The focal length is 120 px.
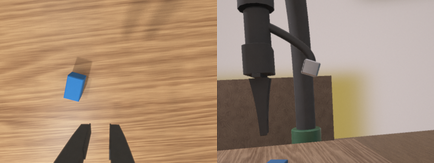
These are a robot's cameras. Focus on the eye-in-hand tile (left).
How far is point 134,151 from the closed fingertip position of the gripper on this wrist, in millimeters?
150

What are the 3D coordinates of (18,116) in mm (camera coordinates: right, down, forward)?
(-148, 58, 197)

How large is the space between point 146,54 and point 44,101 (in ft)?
0.554

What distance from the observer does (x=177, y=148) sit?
0.216 metres

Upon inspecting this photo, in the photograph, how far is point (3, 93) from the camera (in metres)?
0.184

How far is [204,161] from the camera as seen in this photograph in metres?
0.226

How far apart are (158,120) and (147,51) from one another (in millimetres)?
115

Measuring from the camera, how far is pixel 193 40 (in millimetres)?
158

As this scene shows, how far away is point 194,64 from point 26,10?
233 millimetres

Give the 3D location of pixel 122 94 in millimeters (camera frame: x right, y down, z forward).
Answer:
(21, 20, 183)

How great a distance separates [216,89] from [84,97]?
0.655ft

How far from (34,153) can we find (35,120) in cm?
7.5

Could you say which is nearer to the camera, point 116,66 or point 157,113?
point 116,66

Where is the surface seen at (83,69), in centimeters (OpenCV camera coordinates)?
(-3.5, -1.7, 17.2)

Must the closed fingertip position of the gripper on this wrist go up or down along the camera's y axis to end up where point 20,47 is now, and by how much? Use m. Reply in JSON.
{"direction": "up", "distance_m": 0.089}

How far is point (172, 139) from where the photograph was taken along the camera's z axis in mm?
210

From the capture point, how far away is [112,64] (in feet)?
0.556

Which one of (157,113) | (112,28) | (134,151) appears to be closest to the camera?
(112,28)

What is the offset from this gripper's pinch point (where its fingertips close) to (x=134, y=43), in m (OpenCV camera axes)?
(0.042, -0.093, 0.051)

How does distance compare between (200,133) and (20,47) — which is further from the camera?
(200,133)

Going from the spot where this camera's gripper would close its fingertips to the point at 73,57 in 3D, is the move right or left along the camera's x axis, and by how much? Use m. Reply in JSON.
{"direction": "left", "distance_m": 0.042}

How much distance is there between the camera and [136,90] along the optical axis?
181mm

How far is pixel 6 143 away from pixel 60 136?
9.9 centimetres

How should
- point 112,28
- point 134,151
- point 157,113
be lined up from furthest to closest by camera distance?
1. point 134,151
2. point 157,113
3. point 112,28

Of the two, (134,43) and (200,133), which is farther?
(200,133)

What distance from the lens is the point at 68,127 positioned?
0.667ft

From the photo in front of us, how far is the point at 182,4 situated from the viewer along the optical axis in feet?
0.478
